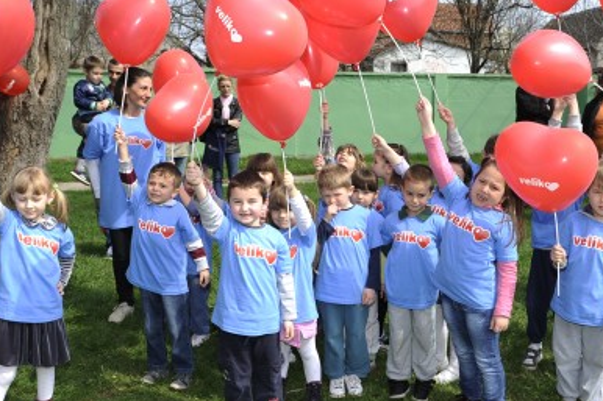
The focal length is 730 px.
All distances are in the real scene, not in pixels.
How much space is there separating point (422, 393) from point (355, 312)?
61cm

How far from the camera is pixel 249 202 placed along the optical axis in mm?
3762

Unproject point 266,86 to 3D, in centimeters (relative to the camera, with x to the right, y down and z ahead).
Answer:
(-16, -53, 342)

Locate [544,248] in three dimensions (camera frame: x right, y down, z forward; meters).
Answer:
(1.51, 0.30, 4.44)

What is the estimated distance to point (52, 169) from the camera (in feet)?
44.9

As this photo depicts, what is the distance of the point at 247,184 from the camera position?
3.79m

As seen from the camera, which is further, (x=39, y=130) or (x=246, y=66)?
(x=39, y=130)

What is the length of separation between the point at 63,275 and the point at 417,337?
1.97m

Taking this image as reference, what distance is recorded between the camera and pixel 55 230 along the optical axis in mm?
3859

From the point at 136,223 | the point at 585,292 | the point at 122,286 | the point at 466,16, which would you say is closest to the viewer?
the point at 585,292

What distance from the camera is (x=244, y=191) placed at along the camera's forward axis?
3.75 meters

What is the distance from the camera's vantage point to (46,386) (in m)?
3.89

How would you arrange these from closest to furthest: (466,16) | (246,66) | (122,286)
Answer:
1. (246,66)
2. (122,286)
3. (466,16)

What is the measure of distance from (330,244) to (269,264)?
620 mm

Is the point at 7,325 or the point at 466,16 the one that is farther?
the point at 466,16

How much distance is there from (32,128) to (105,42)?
98.5 inches

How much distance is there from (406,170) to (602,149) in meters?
2.08

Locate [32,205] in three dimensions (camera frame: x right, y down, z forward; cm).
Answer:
(-133, 2, 377)

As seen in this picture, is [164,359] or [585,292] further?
[164,359]

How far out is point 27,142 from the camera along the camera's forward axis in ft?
21.4

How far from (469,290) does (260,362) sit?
3.77 feet

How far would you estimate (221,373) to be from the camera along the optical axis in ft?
15.4

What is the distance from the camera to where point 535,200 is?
3.37 m
